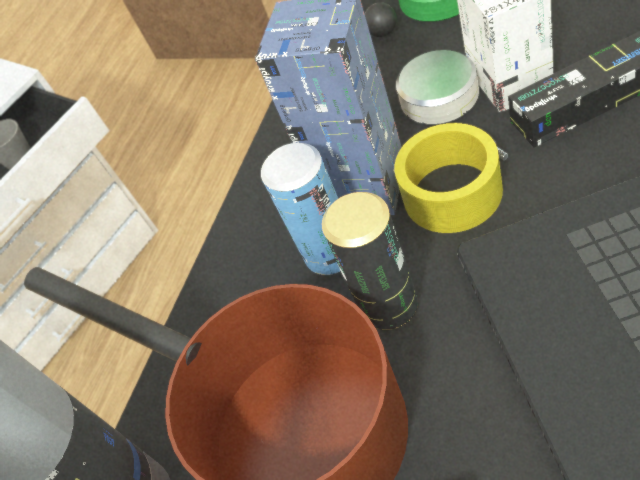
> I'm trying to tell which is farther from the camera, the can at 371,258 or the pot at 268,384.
the pot
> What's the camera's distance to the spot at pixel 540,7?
67.1 cm
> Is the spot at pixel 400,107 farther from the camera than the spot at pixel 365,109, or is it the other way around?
the spot at pixel 400,107
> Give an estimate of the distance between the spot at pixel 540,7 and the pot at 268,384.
42.4 cm
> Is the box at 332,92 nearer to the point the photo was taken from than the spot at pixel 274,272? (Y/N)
Y
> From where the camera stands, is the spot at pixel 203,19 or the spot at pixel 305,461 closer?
the spot at pixel 305,461
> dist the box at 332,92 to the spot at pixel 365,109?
3.8 cm
